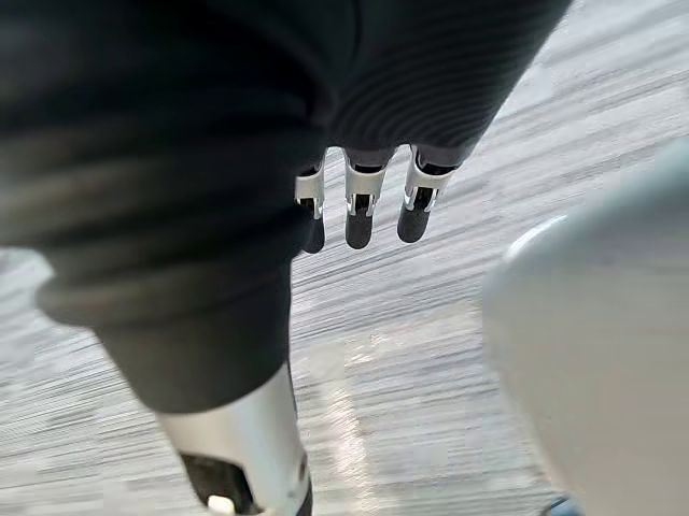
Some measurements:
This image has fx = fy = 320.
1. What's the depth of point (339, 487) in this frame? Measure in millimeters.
~583 mm
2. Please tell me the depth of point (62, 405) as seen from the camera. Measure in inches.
~35.8 in
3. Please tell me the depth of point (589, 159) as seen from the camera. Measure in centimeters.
~51.5 cm
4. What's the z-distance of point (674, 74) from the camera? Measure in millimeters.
~489 mm
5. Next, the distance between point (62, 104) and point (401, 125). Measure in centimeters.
~7.2 cm
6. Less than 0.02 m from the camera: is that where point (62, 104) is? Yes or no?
no
